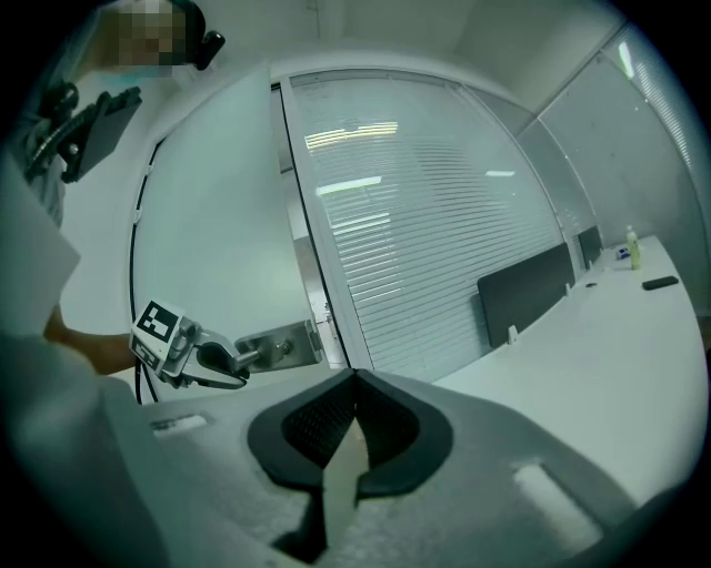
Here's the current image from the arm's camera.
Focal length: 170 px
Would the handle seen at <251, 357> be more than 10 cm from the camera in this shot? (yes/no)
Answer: Yes.
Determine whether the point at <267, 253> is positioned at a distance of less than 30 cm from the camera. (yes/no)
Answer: No.
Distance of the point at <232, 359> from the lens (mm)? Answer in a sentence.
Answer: Along the camera's viewing axis, the point at <232, 359> is 220 mm out.
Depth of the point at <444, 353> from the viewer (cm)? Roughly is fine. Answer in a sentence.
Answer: The range from the camera to the point at <444, 353> is 46 cm.
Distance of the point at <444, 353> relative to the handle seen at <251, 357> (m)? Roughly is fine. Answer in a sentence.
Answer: Between the handle seen at <251, 357> and the point at <444, 353>, the distance is 0.50 m.
